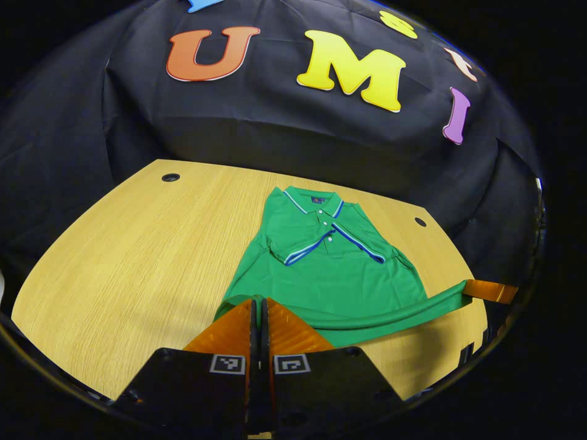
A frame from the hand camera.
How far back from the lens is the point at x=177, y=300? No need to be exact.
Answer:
0.21m
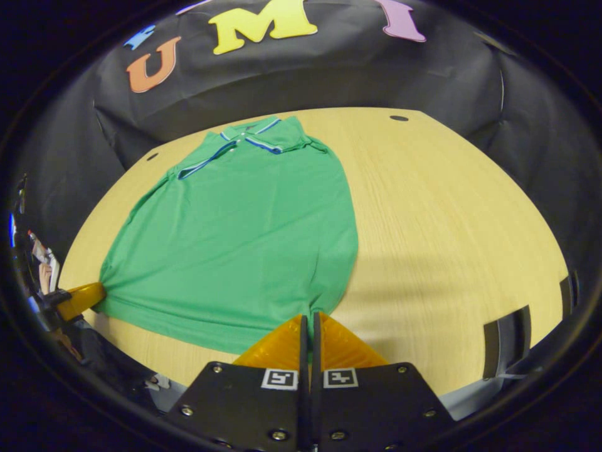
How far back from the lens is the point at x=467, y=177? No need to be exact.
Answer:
0.24m
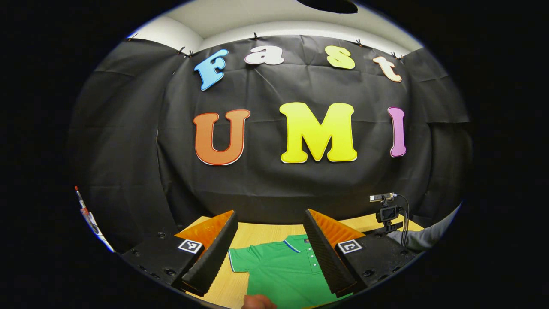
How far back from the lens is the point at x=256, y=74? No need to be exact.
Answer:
0.62m
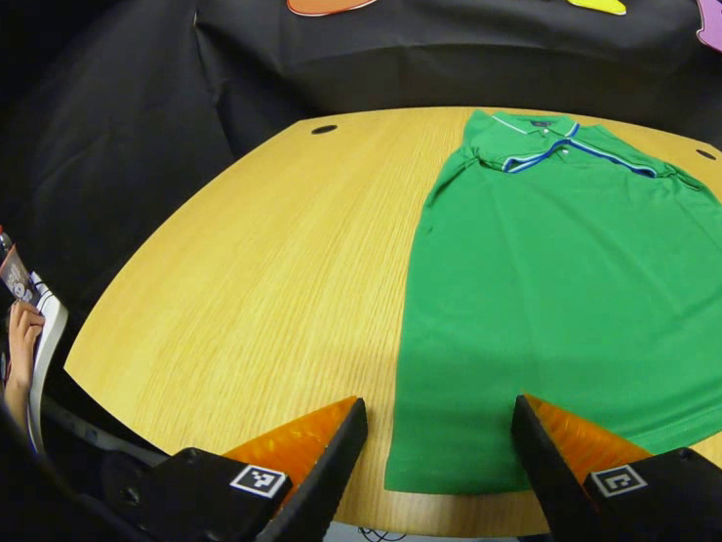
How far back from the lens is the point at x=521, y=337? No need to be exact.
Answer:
0.16m
